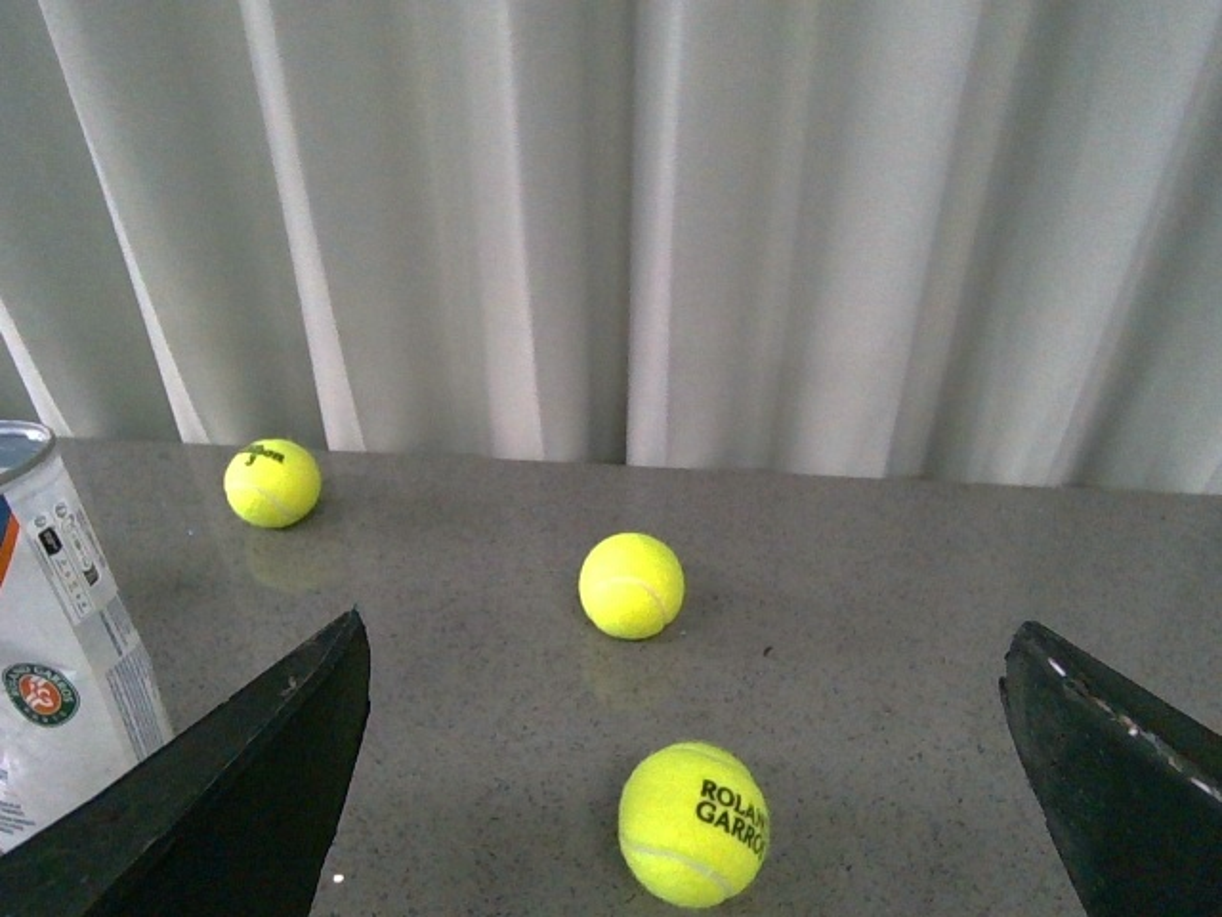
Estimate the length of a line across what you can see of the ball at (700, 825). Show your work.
Physical size: about 6.6 cm
Opposite edges: (619, 825), (770, 825)
Apparent size = 770 - 619 = 151 px
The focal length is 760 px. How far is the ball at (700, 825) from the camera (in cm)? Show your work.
Depth = focal length * physical size / apparent size = 760 * 6.6 / 151 = 33.2 cm
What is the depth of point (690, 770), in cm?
33.4
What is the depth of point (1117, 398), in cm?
65.8
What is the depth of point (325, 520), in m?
0.61
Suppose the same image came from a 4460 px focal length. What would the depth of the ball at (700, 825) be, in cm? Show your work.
Depth = focal length * physical size / apparent size = 4460 * 6.6 / 151 = 194.9 cm
